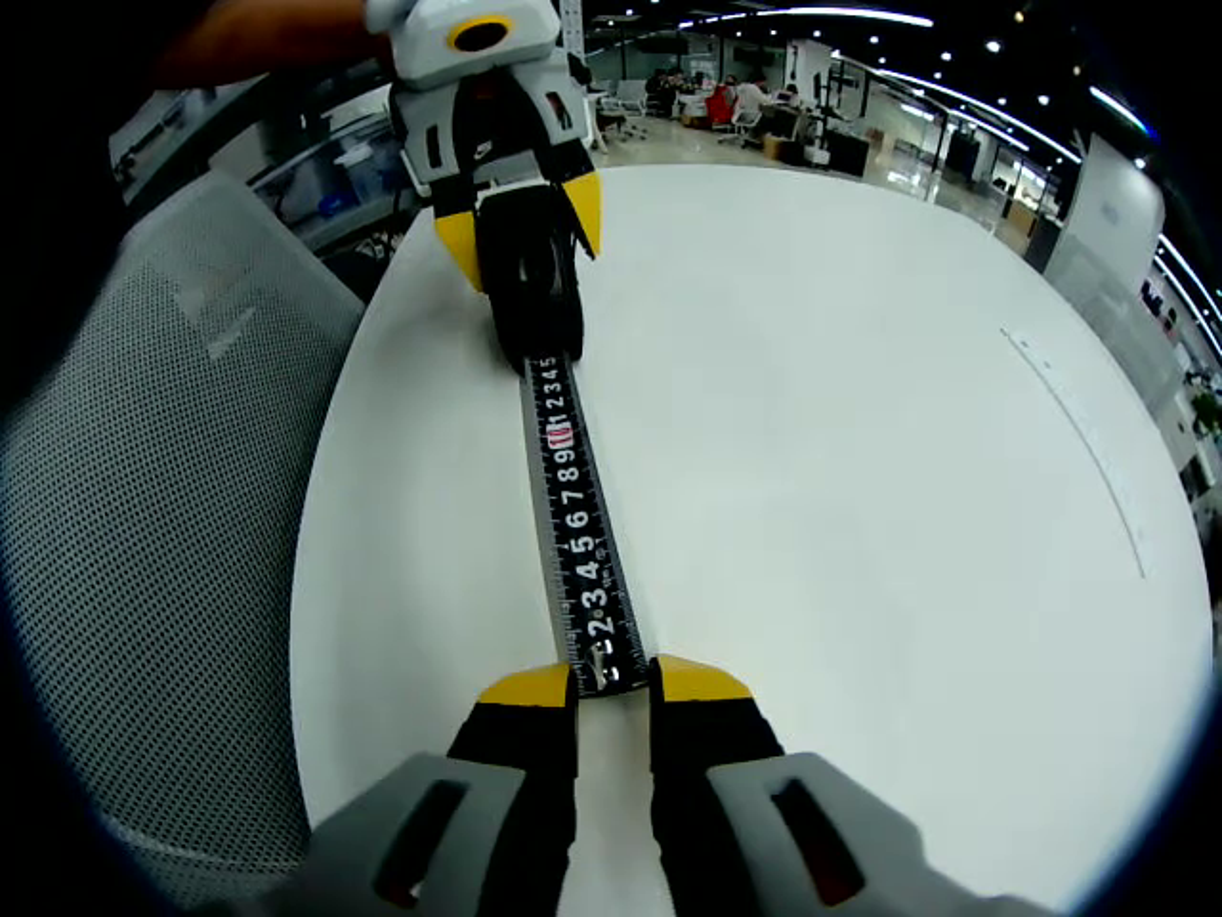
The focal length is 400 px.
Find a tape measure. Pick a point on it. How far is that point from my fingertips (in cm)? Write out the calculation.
Where the fingertips would meet: at (630, 658), depth ≈ 12.5 cm
Tape measure: at (587, 591), depth ≈ 13.1 cm
Ahead = object depth − fingertip depth = 13.1 − 12.5 = 0.6 cm
Right of the fingertips ≈ -1.4 cm
Down from the fingertips ≈ -2.2 cm
Straight-line distance = √(ahead² + right² + down²) = √(0.6² + (-1.4)² + (-2.2)²) = 2.7 cm
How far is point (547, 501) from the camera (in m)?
0.153
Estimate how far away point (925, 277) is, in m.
0.289
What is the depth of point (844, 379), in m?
0.200
